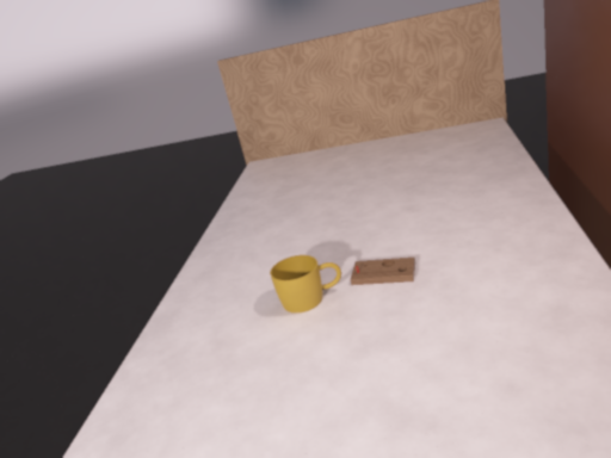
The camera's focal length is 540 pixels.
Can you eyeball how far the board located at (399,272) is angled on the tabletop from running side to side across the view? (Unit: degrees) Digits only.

14

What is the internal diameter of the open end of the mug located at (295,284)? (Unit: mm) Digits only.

84

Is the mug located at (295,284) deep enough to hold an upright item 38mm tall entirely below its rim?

Yep.

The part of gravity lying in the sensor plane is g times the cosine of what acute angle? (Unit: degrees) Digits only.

25

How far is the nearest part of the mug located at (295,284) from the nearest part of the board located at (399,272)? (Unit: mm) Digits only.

24

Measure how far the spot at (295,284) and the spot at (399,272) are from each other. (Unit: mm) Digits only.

200

